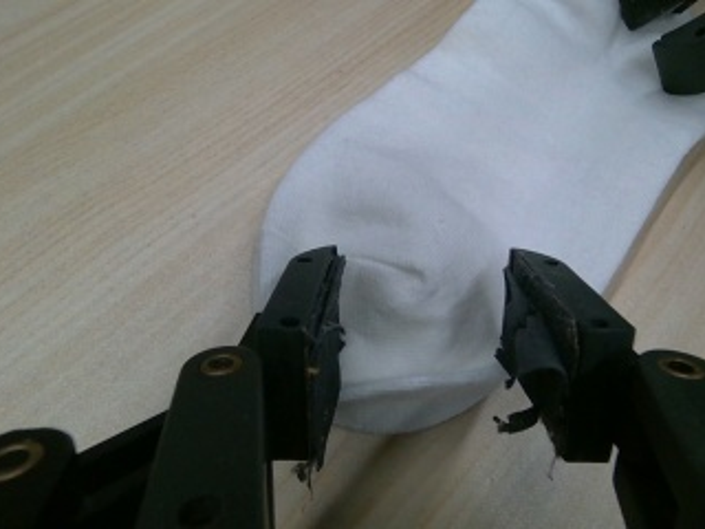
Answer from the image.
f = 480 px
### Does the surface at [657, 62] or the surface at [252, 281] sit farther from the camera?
The surface at [657, 62].

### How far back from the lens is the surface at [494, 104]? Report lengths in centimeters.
14.5 centimetres.

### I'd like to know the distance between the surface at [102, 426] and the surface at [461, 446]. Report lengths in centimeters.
7.7 centimetres.

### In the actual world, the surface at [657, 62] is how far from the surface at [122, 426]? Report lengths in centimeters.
18.0 centimetres.

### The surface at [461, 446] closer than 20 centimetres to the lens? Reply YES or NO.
YES.

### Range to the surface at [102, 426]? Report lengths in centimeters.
10.3 centimetres.

